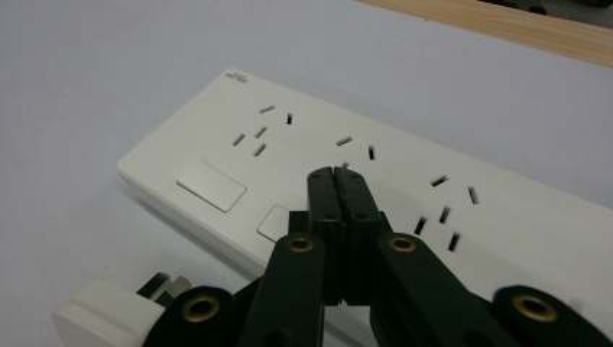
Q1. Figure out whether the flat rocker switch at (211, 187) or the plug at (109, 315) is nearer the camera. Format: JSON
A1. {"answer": "plug"}

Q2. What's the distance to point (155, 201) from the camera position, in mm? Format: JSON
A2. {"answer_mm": 141}

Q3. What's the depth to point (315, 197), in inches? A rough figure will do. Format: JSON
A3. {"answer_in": 3}

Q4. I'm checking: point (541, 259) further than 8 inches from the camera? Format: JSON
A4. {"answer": false}

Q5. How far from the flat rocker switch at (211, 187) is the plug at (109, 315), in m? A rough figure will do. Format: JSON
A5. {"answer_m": 0.06}

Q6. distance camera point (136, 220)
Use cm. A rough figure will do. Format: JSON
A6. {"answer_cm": 15}

